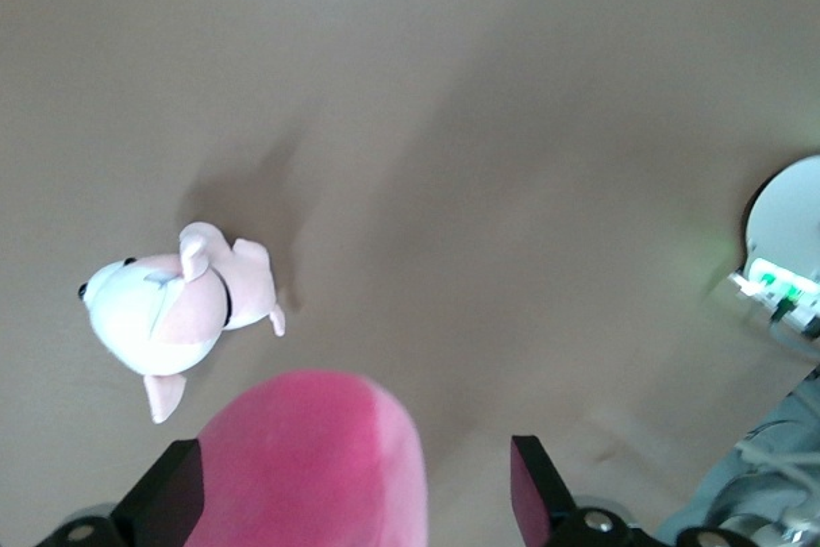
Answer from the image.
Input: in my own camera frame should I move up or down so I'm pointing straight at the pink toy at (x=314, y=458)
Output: down
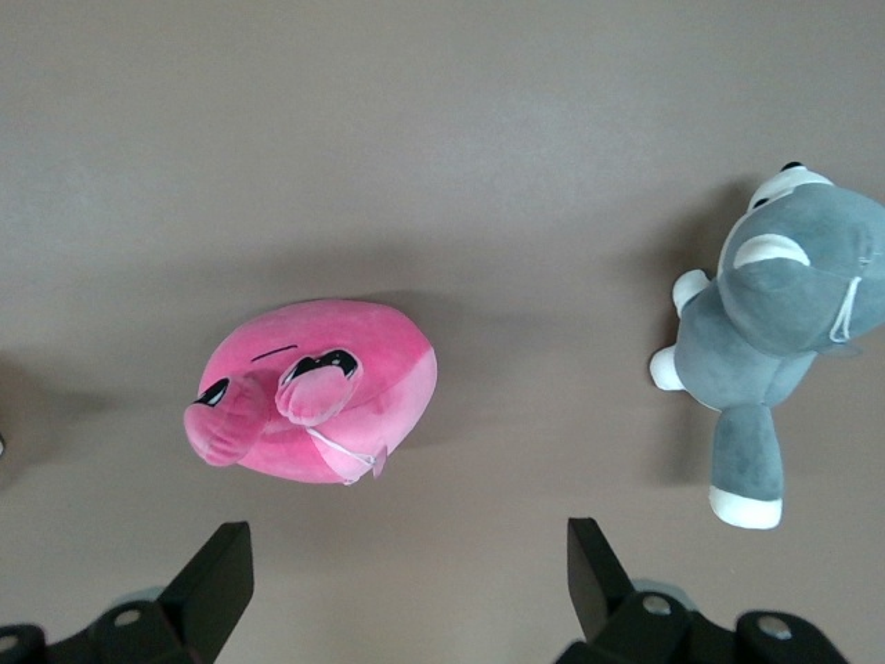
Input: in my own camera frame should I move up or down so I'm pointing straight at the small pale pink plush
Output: up
